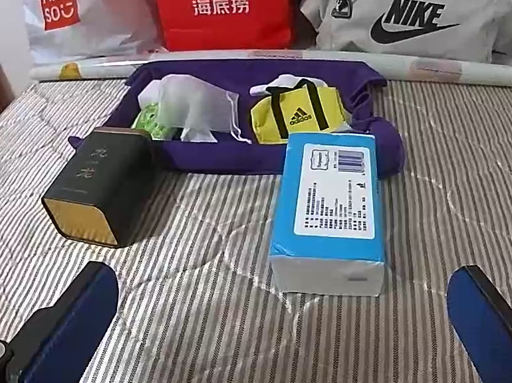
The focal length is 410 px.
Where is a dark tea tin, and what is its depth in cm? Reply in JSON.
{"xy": [100, 188], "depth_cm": 36.0}
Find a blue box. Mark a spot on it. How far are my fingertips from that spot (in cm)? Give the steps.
Where the fingertips would meet: pixel (287, 264), depth ≈ 12.9 cm
Blue box: pixel (332, 208), depth ≈ 33.7 cm
Forward = object depth − fingertip depth = 33.7 − 12.9 = 20.8 cm
Right of the fingertips ≈ 3.9 cm
Down from the fingertips ≈ 1.1 cm
Total distance = √(forward² + right² + down²) = √(20.8² + 3.9² + 1.1²) = 21.2 cm
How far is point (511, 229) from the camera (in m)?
0.38
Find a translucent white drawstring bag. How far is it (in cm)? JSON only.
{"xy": [189, 105], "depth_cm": 50.4}
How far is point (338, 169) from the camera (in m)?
0.37
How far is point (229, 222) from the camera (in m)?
0.41
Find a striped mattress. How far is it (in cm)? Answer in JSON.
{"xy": [276, 338], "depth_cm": 30.9}
